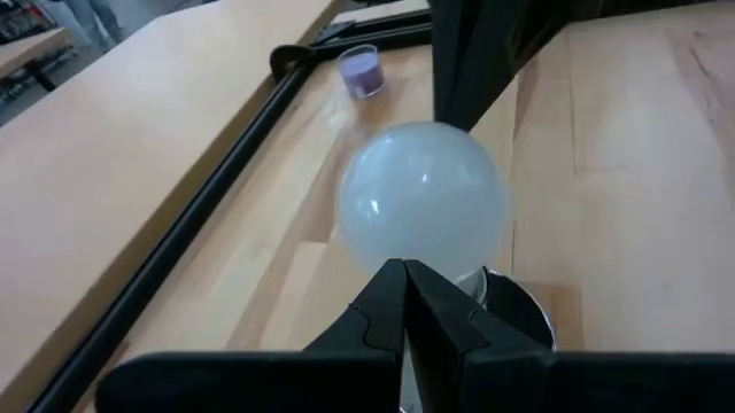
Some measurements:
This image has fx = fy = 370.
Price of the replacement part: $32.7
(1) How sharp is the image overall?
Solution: The image is somewhat soft and grainy rather than crisp.
(2) is the small purple cup located at x=358, y=71 thinner than 2 centimeters across
Solution: no
(3) Determine the distance from the small purple cup located at x=358, y=71 to the globe located at x=424, y=195. Report lengths in centimeters. Answer in a sentence.
Solution: They're about 35.0 centimeters apart.
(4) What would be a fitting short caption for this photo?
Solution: Gripper reaching toward a white globe
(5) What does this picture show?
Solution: A black gripper is positioned over a wooden surface near a white, rounded object, with a small purple item in clear glass and black bars farther back.
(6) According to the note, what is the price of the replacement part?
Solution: The replacement part costs $32.7.
